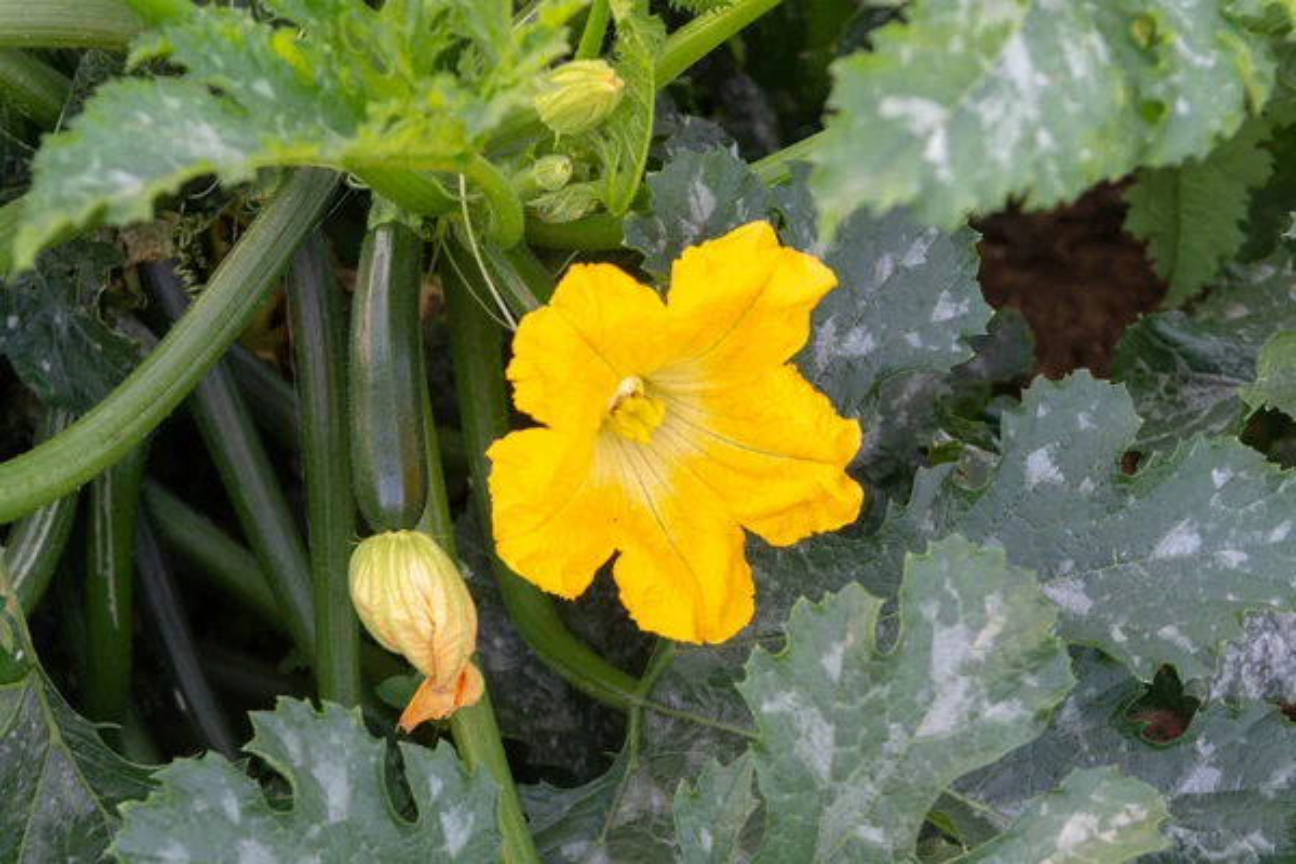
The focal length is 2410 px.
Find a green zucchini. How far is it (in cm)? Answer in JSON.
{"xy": [387, 381], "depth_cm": 90.4}
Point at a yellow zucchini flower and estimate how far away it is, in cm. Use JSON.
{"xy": [670, 435], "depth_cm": 88.8}
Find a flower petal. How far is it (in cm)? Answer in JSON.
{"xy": [767, 452], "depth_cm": 87.0}
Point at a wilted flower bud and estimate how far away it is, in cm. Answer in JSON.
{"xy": [420, 618], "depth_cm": 84.5}
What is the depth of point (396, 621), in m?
0.846
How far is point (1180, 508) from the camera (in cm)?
89.7
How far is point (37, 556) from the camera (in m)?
0.989
